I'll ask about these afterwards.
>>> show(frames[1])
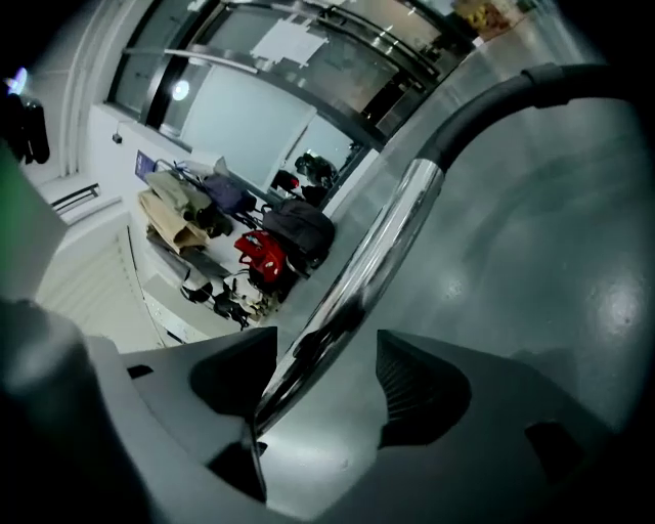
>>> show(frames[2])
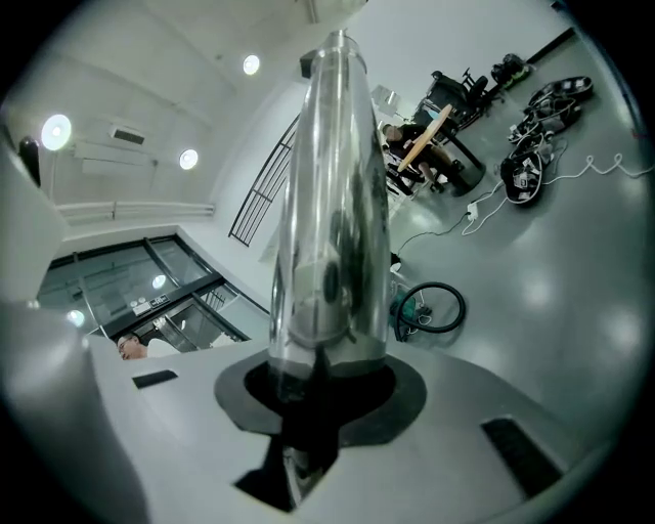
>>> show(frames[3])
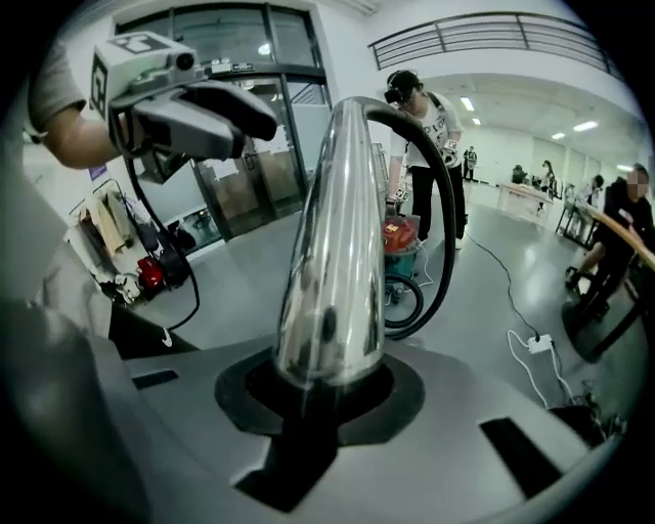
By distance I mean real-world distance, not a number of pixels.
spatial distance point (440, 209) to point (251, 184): 298 centimeters.
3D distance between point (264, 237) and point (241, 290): 107 centimeters.
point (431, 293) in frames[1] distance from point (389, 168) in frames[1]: 73 centimeters.
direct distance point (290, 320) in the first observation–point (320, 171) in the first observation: 125 centimeters.
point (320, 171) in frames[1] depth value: 131 centimeters.
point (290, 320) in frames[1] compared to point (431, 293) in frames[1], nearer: Point (431, 293) in frames[1].
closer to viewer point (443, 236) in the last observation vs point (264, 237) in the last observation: Point (443, 236) in the last observation.
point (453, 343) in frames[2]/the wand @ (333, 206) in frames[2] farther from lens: Point (453, 343) in frames[2].
